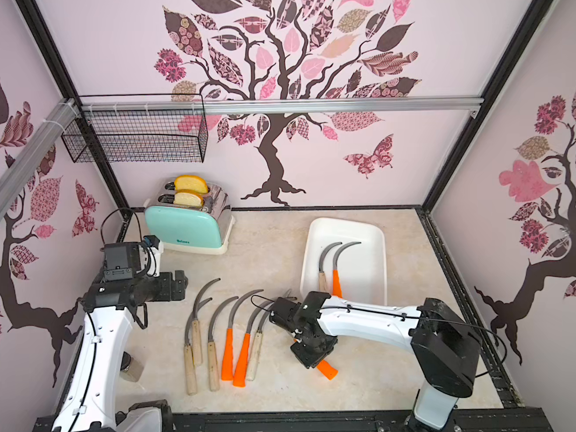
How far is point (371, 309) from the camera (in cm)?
54.7
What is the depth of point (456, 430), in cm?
75.2
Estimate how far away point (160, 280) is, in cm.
70.3
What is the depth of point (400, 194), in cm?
125.6
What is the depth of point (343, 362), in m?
0.873
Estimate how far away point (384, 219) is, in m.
1.216
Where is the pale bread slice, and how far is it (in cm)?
(184, 199), 99.9 cm
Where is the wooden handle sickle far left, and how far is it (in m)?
(189, 367), 0.845 m
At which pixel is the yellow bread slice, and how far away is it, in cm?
(202, 188), 103.5 cm
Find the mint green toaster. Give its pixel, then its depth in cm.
(206, 229), 101.1 cm
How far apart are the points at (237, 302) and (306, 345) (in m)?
0.324
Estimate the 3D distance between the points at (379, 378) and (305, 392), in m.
0.203
